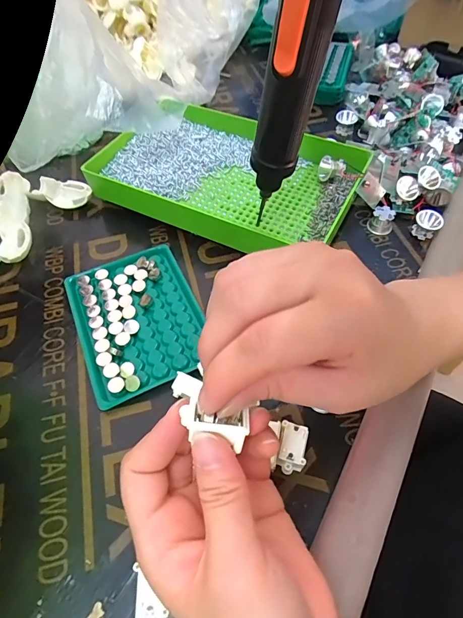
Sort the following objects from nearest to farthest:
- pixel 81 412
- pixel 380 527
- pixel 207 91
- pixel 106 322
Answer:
pixel 380 527, pixel 81 412, pixel 106 322, pixel 207 91

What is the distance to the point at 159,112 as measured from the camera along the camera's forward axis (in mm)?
405

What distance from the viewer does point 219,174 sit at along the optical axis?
0.385m

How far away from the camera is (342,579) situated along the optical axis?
0.647 feet

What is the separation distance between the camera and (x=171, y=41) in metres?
0.445

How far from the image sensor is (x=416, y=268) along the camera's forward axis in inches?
12.80

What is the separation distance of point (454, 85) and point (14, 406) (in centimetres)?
56.9

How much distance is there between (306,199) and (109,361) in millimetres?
233

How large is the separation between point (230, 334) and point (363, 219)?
267 millimetres

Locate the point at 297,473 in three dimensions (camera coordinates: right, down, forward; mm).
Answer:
(42, 104, 236)

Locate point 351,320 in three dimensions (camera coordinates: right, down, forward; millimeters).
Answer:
(42, 4, 132)

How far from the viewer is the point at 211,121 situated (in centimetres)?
41.3

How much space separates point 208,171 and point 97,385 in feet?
0.788

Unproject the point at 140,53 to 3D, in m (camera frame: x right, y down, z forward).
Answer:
(-0.126, -0.352, 0.515)

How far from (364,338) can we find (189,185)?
0.288m

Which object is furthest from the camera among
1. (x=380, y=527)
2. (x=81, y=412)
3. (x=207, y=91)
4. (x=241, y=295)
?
(x=207, y=91)

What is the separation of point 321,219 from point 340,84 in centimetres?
22.0

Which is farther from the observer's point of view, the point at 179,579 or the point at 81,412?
the point at 81,412

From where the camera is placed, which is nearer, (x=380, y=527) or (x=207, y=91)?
(x=380, y=527)

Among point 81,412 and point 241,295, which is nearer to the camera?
point 241,295

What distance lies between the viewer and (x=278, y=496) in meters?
0.189

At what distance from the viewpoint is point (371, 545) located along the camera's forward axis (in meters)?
0.202

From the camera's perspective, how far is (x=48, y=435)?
0.835 feet
